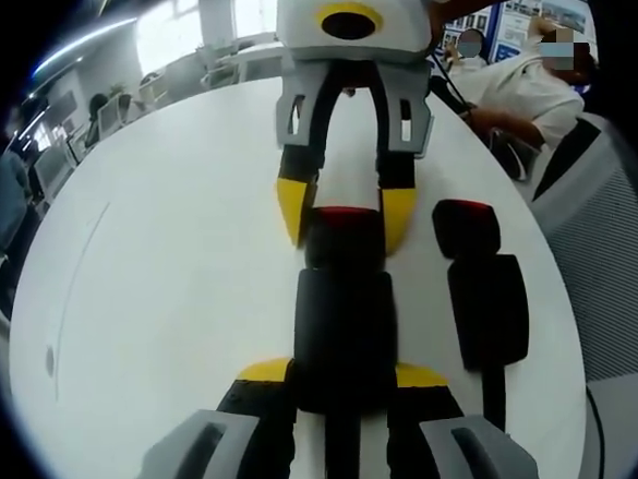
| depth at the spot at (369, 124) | 0.28 m. |
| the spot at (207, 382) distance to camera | 0.11 m. |
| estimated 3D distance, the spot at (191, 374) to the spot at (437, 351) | 0.16 m. |
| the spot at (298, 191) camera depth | 0.14 m. |
